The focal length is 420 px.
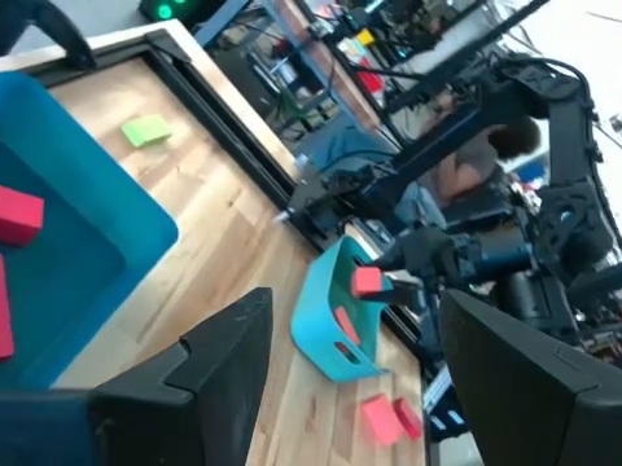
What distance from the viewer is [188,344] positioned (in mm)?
73

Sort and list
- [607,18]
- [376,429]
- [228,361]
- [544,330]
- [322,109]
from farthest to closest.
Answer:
[607,18] → [322,109] → [376,429] → [544,330] → [228,361]

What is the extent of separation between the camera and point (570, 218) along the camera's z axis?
478 millimetres

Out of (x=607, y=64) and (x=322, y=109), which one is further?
(x=607, y=64)

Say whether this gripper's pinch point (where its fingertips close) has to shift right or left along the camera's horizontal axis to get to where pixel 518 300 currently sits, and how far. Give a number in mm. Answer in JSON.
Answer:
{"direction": "right", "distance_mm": 224}

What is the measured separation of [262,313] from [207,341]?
0.060ft

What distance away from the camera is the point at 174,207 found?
50.1cm

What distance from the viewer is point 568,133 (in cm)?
53.3

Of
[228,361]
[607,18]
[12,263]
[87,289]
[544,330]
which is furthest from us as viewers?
[607,18]

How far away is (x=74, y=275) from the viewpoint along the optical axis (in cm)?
36.2

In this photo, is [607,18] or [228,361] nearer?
[228,361]

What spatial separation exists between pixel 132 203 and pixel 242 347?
0.34 metres

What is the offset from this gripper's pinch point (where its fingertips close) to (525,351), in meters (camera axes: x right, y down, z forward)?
(0.023, 0.000, -0.039)

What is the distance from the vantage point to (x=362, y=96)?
1651 millimetres

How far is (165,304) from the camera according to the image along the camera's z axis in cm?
42.2

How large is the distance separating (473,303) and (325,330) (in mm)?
434

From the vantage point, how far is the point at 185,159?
0.56m

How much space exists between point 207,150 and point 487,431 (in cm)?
58.6

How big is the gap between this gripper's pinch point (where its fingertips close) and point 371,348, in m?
0.53

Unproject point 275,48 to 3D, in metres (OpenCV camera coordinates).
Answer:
(-0.219, -1.144, 2.610)

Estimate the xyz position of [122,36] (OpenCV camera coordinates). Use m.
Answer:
(-0.250, -0.261, 0.565)

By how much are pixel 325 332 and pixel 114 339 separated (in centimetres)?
24.3

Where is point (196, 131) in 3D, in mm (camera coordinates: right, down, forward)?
(-166, -148, 615)

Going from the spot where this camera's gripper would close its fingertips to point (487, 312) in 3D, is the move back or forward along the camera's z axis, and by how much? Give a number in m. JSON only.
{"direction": "back", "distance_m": 0.020}

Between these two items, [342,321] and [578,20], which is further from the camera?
[578,20]

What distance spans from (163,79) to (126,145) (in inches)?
6.66

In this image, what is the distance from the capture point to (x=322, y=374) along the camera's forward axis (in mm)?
561
